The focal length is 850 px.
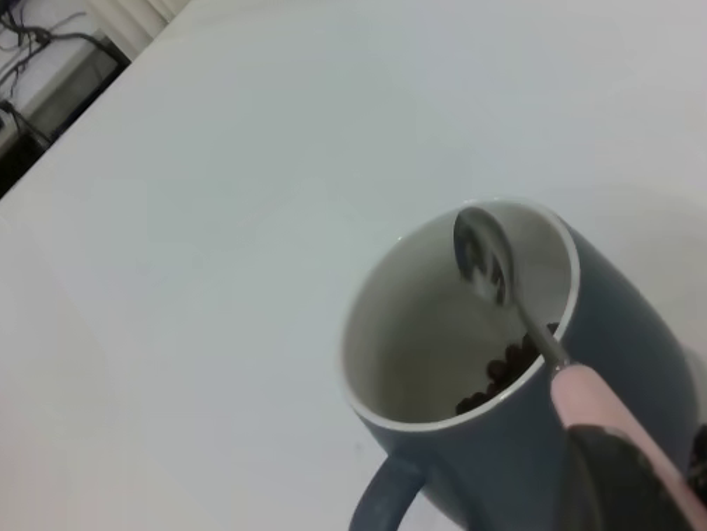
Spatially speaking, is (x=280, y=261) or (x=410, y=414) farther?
(x=280, y=261)

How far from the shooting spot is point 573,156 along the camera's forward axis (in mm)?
383

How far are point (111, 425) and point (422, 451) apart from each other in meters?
0.29

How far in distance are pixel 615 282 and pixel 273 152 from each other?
33.4cm

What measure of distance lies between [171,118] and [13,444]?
0.28 m

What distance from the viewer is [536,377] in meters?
0.21

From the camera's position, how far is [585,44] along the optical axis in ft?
1.39

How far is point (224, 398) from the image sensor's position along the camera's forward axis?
42.6 centimetres

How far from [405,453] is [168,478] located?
21.4 centimetres

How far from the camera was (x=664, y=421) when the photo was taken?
25.1 centimetres

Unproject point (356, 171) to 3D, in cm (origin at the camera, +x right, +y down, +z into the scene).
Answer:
(0.2, -5.2, 47.5)

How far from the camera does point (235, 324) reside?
45.7cm

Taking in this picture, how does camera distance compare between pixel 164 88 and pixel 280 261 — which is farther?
pixel 164 88

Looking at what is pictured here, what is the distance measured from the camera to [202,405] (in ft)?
1.42

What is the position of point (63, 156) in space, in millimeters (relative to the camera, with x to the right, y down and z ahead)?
(-261, -99, 759)

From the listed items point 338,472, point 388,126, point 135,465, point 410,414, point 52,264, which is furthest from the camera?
point 52,264

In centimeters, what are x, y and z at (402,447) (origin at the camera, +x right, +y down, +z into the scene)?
(1.3, 5.0, 23.4)

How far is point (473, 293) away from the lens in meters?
0.27

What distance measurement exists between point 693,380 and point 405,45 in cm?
30.8

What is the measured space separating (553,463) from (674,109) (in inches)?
7.73

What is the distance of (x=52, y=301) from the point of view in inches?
23.67

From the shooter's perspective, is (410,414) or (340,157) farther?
(340,157)

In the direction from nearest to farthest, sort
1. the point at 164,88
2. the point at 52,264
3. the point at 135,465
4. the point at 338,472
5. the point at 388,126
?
the point at 338,472 → the point at 135,465 → the point at 388,126 → the point at 52,264 → the point at 164,88
